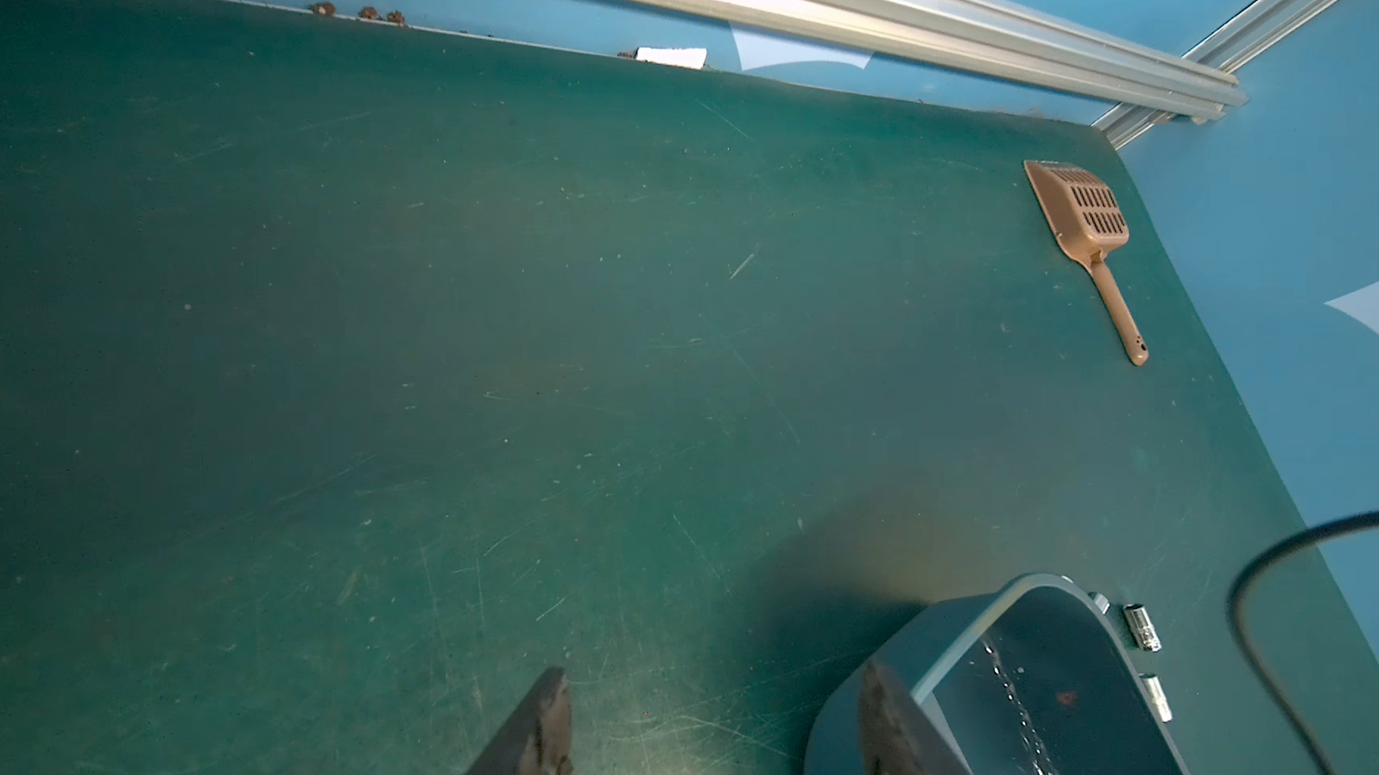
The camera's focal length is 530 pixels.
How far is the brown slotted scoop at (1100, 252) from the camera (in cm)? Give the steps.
Real size ~ 17.4 cm
Endpoints: (1060, 163), (1148, 357)
Size in pixels = sqrt((1148 - 1060)**2 + (357 - 163)**2) = 213 px
Distance = focal length * real size / size in pixels = 530 * 17.4 / 213 = 43.3 cm
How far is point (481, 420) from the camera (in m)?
0.211
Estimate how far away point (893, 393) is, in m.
0.313
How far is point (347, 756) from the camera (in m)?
0.163
